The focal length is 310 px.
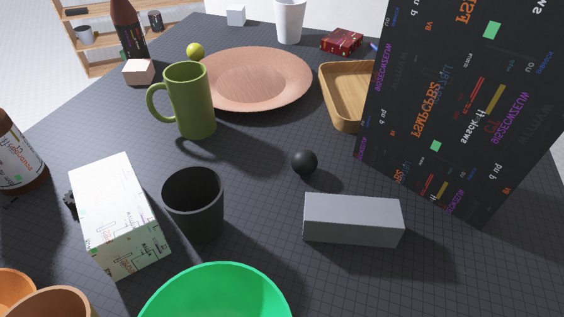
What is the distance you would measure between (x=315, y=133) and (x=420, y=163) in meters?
0.188

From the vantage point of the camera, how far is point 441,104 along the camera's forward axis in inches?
14.07

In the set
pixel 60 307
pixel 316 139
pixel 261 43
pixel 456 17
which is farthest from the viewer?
pixel 261 43

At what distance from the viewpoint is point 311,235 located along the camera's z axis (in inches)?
15.29

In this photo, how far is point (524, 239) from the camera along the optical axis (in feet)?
1.317

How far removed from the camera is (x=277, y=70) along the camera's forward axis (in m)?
0.688

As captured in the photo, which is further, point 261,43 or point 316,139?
point 261,43

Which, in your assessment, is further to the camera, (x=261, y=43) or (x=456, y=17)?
(x=261, y=43)

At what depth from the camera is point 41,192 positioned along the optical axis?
1.479 feet

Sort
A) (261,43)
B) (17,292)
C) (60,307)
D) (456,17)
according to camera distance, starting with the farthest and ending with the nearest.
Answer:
(261,43), (17,292), (456,17), (60,307)

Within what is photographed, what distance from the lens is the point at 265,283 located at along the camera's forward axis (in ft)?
1.029

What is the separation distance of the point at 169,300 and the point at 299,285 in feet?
0.458

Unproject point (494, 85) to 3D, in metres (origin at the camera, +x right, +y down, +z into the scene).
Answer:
(0.210, -0.072, 0.309)

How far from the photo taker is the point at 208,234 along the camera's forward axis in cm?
37.7

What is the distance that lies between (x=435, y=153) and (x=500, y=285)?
0.167m

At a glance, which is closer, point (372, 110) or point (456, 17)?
point (456, 17)

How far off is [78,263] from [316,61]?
1.941ft

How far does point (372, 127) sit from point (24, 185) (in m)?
0.499

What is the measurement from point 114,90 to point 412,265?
619 mm

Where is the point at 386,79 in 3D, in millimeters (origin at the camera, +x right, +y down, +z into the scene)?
(130, -98, 390)

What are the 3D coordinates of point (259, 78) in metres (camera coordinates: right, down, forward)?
(-0.047, -0.169, 0.663)

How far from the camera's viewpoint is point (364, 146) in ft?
1.563

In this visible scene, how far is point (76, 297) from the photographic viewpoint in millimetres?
264
